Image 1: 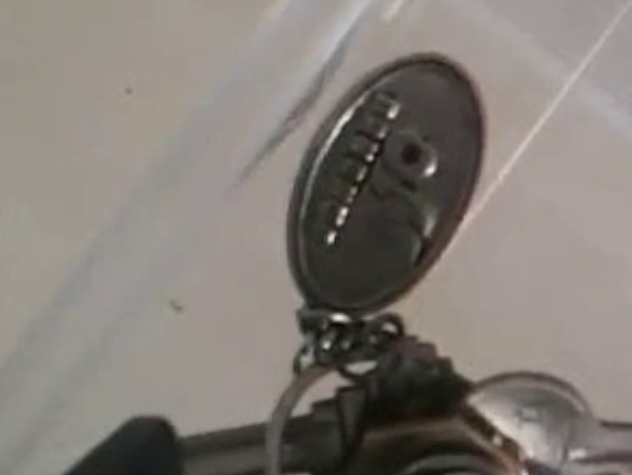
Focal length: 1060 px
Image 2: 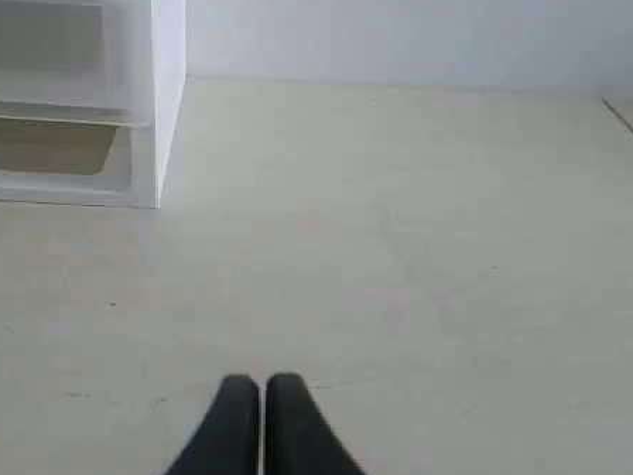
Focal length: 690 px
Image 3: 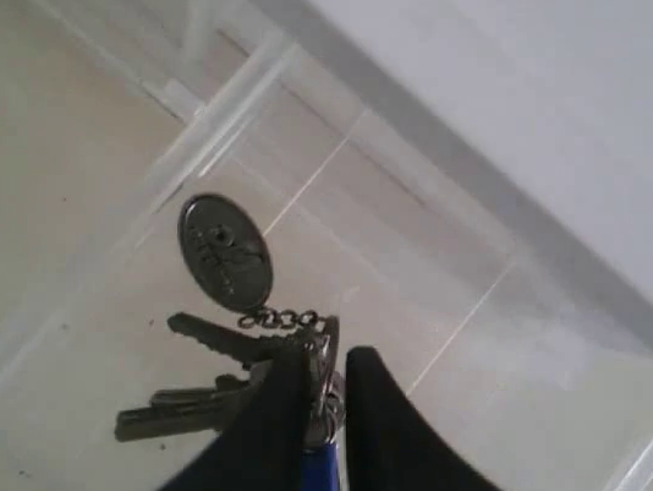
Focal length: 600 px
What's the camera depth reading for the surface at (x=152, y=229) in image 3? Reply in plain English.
I'd estimate 32.2 cm.

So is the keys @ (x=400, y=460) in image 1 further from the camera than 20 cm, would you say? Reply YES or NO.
NO

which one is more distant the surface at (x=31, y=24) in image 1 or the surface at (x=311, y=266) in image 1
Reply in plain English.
The surface at (x=31, y=24) in image 1 lies farther out.

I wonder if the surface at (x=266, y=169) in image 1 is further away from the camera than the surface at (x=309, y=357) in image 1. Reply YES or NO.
YES

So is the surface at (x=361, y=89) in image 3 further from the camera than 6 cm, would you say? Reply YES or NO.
YES

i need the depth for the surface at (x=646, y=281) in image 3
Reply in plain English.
Depth: 12.4 cm.

